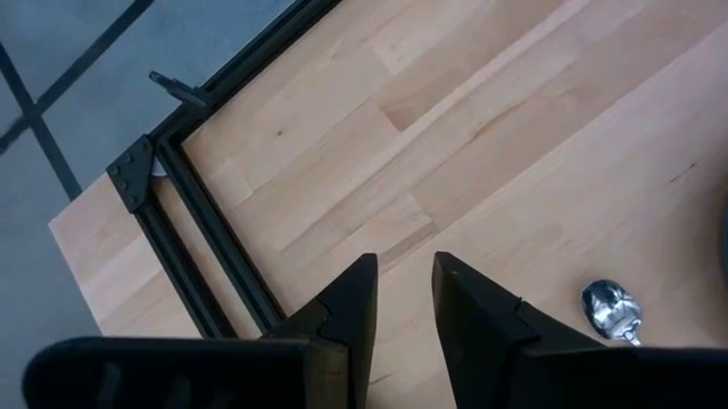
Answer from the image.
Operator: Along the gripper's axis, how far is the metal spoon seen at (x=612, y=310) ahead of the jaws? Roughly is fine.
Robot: Something like 14 centimeters.
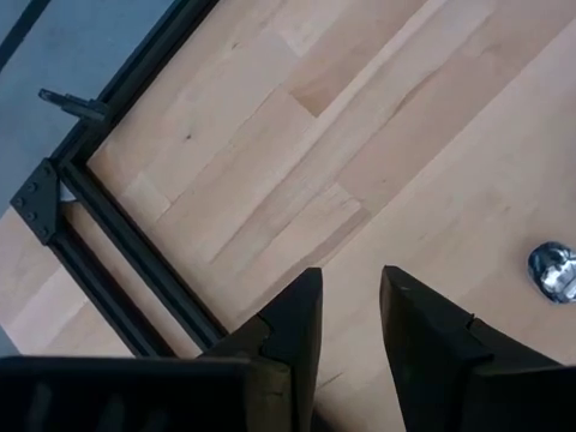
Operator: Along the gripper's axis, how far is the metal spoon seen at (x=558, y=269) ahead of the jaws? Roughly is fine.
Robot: Something like 15 centimeters.
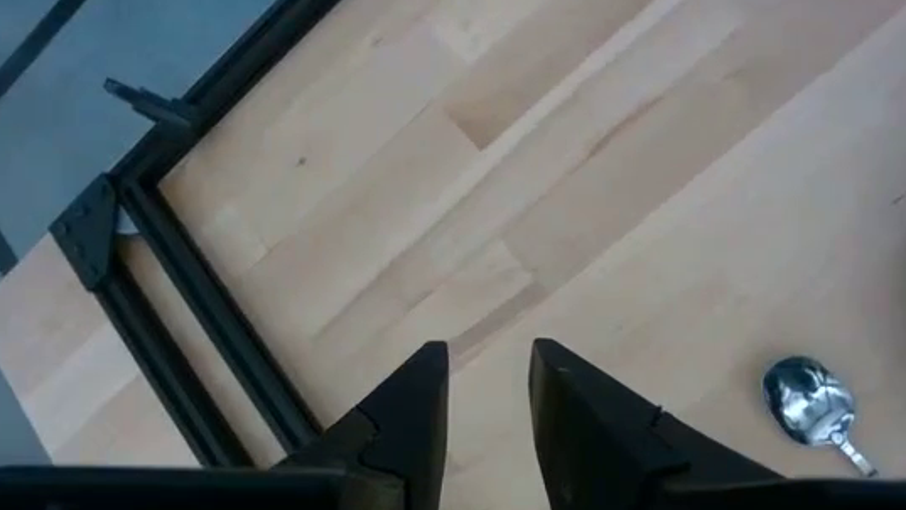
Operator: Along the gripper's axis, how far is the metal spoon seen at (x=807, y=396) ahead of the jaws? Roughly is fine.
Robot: Something like 14 centimeters.
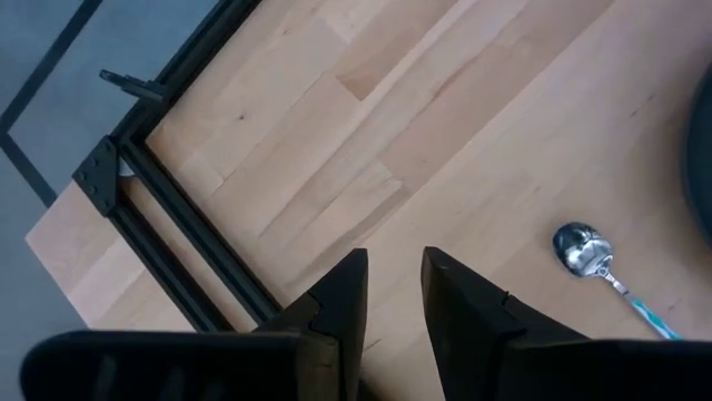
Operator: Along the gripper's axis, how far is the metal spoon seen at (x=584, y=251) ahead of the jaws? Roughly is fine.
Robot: Something like 15 centimeters.
